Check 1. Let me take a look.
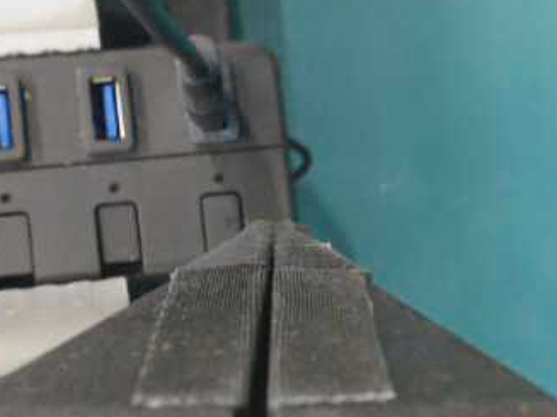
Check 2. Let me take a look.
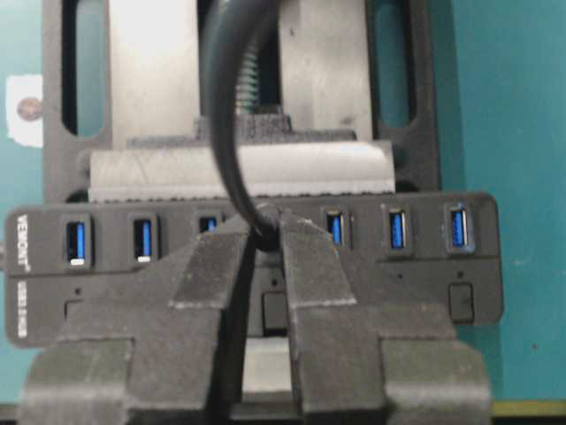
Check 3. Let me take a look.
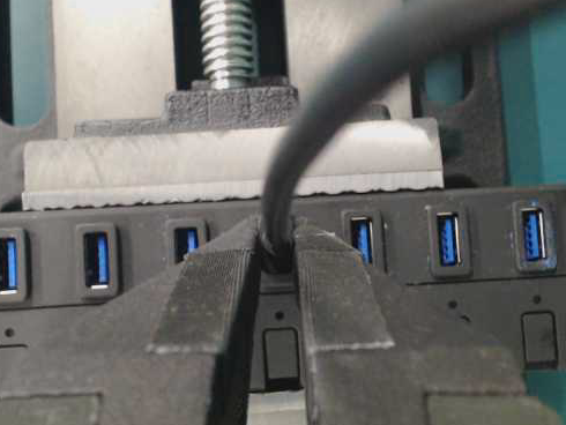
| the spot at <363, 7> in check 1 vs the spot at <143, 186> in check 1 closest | The spot at <143, 186> in check 1 |
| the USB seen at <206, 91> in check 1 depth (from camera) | 20 cm |
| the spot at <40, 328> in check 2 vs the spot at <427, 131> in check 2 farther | The spot at <427, 131> in check 2 |
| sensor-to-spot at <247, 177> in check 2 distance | 19 cm |
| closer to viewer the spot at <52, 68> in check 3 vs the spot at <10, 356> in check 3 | The spot at <10, 356> in check 3 |
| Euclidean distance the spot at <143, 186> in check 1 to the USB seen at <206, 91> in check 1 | 3 cm |
